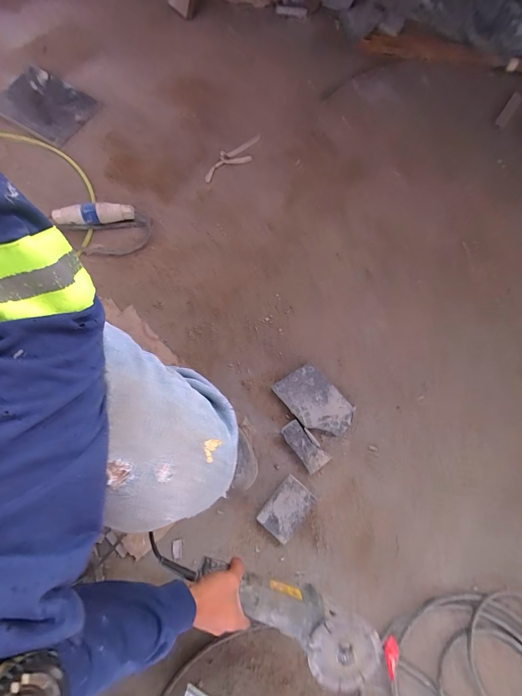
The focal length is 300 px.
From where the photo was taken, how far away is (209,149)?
34.67 inches

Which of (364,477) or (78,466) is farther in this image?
(364,477)

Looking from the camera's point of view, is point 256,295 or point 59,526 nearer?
point 59,526

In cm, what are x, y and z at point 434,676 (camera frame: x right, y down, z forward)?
(32.9, 62.4, 57.8)

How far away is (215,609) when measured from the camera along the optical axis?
0.42 metres

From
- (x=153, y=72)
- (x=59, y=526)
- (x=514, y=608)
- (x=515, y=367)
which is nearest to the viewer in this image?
(x=59, y=526)

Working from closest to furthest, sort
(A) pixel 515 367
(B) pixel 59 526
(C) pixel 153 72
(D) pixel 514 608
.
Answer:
(B) pixel 59 526, (D) pixel 514 608, (A) pixel 515 367, (C) pixel 153 72

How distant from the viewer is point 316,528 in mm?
654

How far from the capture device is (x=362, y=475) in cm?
68.3

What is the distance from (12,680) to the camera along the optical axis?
0.414 ft

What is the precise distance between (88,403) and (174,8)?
4.559ft

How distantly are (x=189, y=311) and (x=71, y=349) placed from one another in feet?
2.00

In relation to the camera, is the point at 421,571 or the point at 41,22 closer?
the point at 421,571

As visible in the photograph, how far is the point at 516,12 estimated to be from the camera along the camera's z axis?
0.88 meters

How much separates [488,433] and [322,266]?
0.58 m

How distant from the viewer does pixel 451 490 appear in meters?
0.69

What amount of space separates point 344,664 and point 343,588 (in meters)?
0.18

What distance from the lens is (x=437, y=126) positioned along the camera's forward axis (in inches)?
37.80

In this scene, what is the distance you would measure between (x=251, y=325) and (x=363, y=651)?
0.62 meters

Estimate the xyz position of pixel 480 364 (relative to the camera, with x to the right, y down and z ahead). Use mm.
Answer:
(566, 44, 786)

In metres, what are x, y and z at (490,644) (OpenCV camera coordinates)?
(0.446, 0.575, 0.592)

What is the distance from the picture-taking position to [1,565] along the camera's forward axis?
13.7 cm

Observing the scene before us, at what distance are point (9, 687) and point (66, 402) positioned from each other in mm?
118
